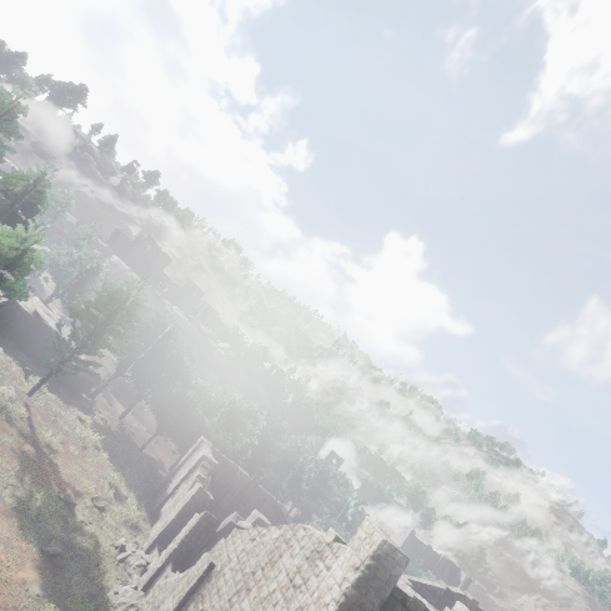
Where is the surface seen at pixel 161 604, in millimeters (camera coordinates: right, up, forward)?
(-7508, -15678, 21050)

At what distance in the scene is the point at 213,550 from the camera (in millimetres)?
21104

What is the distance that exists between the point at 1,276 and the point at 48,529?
13709 mm

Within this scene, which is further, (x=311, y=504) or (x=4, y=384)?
(x=311, y=504)

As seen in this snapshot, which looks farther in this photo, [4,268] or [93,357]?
[93,357]

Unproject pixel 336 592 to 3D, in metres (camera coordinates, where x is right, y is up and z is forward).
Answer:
(0.97, -8.85, 12.19)

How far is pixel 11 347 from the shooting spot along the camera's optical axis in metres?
33.9

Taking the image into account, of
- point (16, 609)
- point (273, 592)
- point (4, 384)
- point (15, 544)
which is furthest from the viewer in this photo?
point (4, 384)

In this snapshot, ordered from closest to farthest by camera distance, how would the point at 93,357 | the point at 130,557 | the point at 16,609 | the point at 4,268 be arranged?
the point at 16,609 < the point at 4,268 < the point at 130,557 < the point at 93,357

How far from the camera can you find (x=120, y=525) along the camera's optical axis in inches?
1115

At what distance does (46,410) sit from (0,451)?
8.68 m

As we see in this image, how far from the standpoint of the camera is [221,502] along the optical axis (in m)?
38.8

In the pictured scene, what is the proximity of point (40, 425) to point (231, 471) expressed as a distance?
58.3ft

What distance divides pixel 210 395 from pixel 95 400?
12.8 metres

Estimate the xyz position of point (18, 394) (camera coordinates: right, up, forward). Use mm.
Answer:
(-20560, -6399, 29243)

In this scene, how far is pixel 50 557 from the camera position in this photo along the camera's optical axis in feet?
67.5

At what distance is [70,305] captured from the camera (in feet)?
98.1

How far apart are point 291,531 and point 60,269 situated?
4779cm

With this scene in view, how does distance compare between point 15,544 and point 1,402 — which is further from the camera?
point 1,402

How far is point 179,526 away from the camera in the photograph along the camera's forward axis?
94.0 feet

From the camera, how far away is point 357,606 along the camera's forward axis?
11944 mm

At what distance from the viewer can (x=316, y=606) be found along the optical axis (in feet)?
40.8

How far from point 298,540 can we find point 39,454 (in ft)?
64.6
